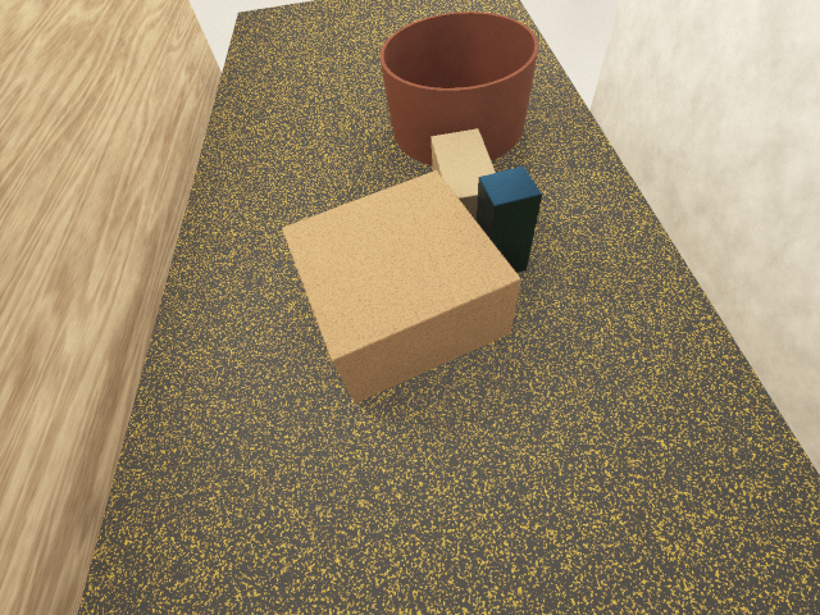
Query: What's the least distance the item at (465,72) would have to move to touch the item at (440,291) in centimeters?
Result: 11.9
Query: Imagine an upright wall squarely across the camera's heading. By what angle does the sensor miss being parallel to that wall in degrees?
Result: 56
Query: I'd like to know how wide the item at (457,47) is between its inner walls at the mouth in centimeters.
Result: 19.8
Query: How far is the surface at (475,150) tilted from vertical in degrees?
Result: 90
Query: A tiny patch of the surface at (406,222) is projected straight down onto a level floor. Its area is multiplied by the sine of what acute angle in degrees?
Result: 90
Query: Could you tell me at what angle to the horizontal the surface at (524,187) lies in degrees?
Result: 0
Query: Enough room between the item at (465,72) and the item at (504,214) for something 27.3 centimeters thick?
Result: No.
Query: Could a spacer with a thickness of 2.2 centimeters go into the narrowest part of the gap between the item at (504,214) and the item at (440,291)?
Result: No.
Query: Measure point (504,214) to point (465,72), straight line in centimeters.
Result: 40.0
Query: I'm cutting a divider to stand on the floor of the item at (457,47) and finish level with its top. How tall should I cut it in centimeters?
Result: 10.7
